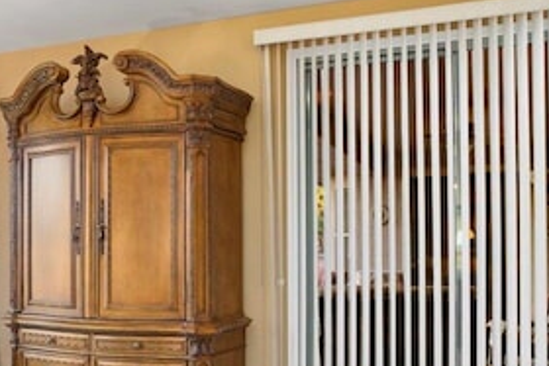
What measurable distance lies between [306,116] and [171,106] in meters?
0.86

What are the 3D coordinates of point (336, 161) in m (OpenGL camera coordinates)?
(0.37, 0.12, -3.84)

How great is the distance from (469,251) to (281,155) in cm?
128

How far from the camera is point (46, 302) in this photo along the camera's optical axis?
12.4 ft

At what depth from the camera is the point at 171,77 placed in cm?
363

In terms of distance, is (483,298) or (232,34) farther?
(232,34)

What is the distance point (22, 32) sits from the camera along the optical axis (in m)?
4.39

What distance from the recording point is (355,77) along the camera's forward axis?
3.87 m

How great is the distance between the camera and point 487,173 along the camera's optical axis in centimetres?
354

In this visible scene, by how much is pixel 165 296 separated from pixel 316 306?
932 mm

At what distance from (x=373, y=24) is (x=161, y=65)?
4.11 ft

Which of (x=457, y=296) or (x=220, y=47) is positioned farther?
(x=220, y=47)

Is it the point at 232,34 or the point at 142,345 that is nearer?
the point at 142,345

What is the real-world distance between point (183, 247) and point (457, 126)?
1721mm

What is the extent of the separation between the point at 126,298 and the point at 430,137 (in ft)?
6.63

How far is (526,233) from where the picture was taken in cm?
340

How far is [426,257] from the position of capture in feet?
11.7

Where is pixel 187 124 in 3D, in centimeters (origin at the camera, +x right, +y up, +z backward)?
(-51, 33, -360)

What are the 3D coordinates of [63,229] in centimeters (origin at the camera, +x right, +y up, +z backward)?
(-133, -30, -377)

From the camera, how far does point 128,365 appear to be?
3516 mm

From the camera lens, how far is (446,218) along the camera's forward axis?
3.58 m
